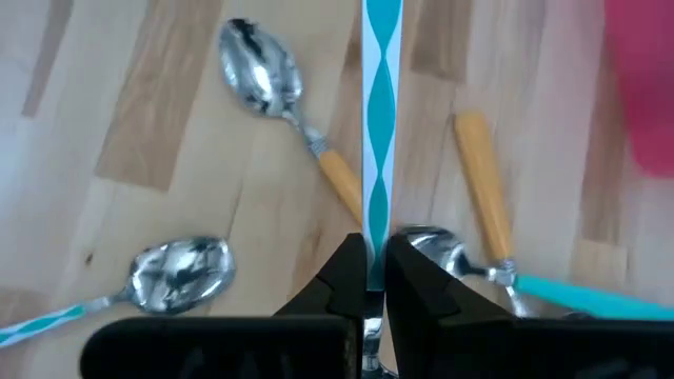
Depth of point column 274, row 159 from the viewer? Round it. Tell me briefly.

The range from the camera to point column 274, row 159 is 8 inches.

Depth of point column 51, row 40 from the viewer? Round it. Tell me briefly.

The range from the camera to point column 51, row 40 is 8 inches.

Depth of point column 326, row 60 from the viewer? Round it. Tell me briefly.

The range from the camera to point column 326, row 60 is 9 inches.

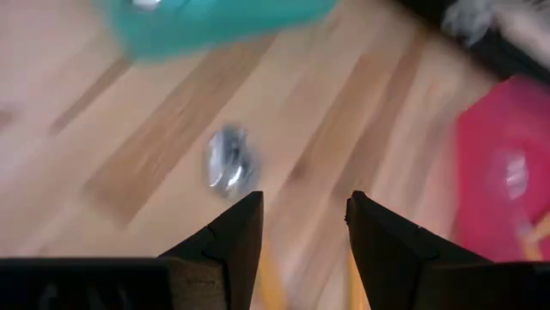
Depth of point column 174, row 77 from the viewer? Round it. Tell me briefly.

The range from the camera to point column 174, row 77 is 10 inches.

Depth of point column 106, row 149 from the viewer? Round it. Tell me briefly.

The range from the camera to point column 106, row 149 is 9 inches.

Depth of point column 537, row 197 from the viewer? Round it. Tell me briefly.

The range from the camera to point column 537, row 197 is 13 inches.

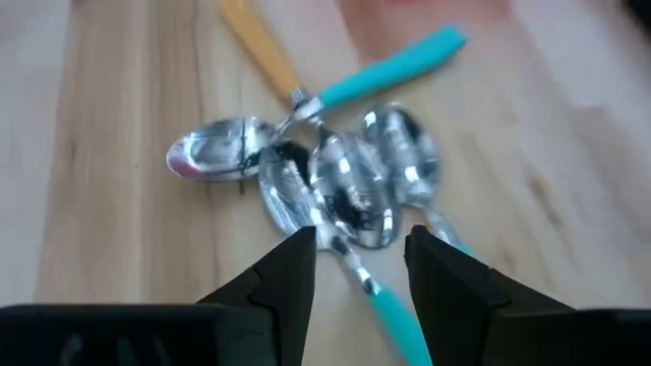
Depth of point column 356, row 124 from the viewer? Round it. Tell me briefly.

The range from the camera to point column 356, row 124 is 8 inches.

Depth of point column 634, row 90 from the viewer? Round it. Tell me briefly.

The range from the camera to point column 634, row 90 is 9 inches.

Depth of point column 482, row 75 from the viewer? Round it. Tell me briefly.

The range from the camera to point column 482, row 75 is 9 inches.

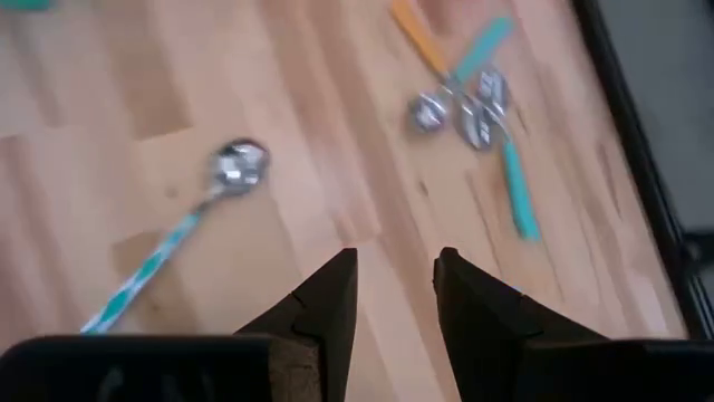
Depth of point column 387, row 38 from the viewer? Round it. Tell me briefly.

The range from the camera to point column 387, row 38 is 15 inches.

Depth of point column 169, row 288 from the viewer? Round it. Tell me briefly.

The range from the camera to point column 169, row 288 is 12 inches.

Depth of point column 611, row 132 from the viewer? Round it. Tell me briefly.

The range from the camera to point column 611, row 132 is 19 inches.

